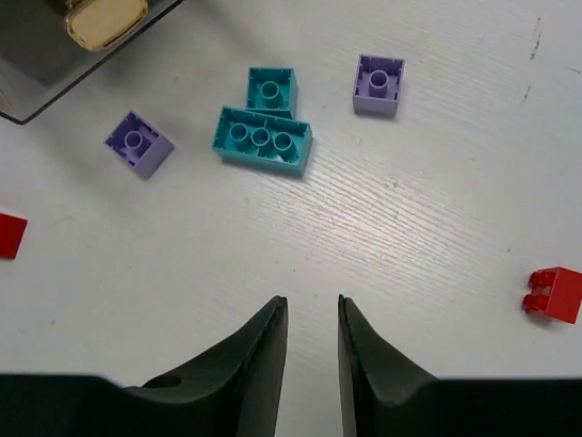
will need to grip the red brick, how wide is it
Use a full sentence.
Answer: The estimated width of the red brick is 3.7cm.
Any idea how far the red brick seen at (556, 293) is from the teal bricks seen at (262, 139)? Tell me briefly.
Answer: Straight-line distance, the red brick to the teal bricks: 22.0cm.
